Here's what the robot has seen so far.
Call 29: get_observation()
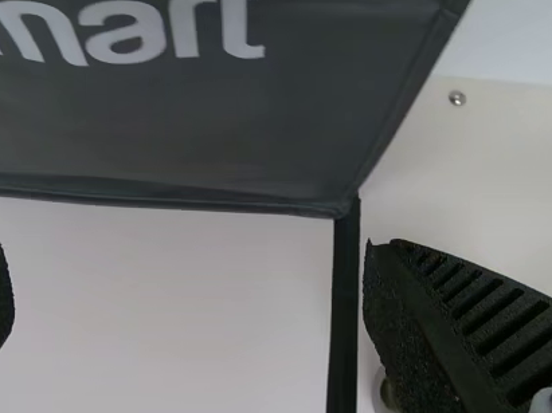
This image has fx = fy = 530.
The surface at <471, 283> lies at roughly 10 centimetres from the camera.
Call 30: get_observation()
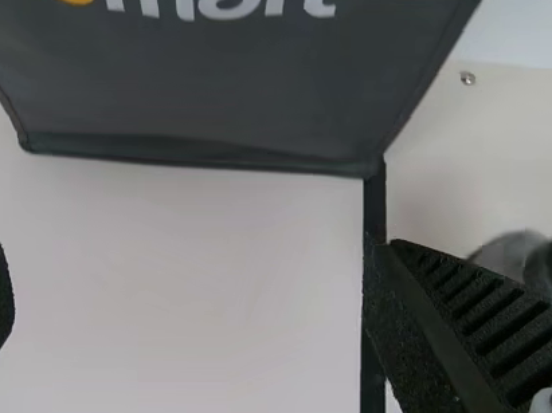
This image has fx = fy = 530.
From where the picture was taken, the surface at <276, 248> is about 42 centimetres away.
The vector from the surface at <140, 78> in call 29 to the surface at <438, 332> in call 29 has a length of 17 centimetres.
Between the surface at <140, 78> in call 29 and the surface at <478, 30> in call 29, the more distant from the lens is the surface at <478, 30> in call 29.
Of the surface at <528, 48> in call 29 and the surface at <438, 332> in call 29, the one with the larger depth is the surface at <528, 48> in call 29.
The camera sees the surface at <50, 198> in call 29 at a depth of 37 centimetres.
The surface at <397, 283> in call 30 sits 10 centimetres from the camera.
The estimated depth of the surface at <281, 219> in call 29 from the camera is 39 centimetres.
